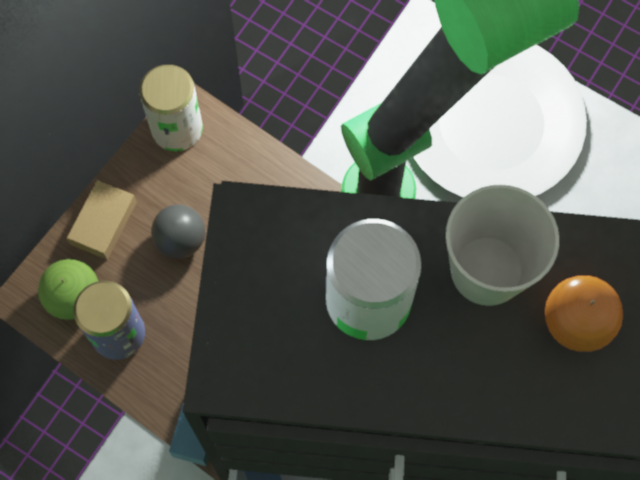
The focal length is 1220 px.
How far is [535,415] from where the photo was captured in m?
1.028

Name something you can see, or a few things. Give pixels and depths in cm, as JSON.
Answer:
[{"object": "can", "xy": [171, 107], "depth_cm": 145.3}, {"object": "box", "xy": [102, 219], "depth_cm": 150.8}]

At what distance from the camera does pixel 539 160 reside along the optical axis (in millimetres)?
1559

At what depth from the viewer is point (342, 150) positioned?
5.154 feet

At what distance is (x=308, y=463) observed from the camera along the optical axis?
1162mm

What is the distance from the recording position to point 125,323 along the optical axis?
1.371 meters

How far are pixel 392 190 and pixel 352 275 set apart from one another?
51.6 cm

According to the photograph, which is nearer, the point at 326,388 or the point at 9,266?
the point at 326,388

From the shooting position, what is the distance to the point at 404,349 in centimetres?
104.6

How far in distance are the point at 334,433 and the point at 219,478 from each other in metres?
0.432

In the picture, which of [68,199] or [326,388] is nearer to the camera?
[326,388]

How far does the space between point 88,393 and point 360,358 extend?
1.303m

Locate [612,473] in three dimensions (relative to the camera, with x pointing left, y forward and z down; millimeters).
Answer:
(-250, 1041, 200)

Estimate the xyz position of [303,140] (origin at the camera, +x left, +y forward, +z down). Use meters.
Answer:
(0.033, 2.412, -0.197)

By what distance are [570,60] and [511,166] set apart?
0.985 meters

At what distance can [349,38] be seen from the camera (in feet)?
8.151

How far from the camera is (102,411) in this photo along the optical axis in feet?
7.339

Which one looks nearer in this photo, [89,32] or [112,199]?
[112,199]
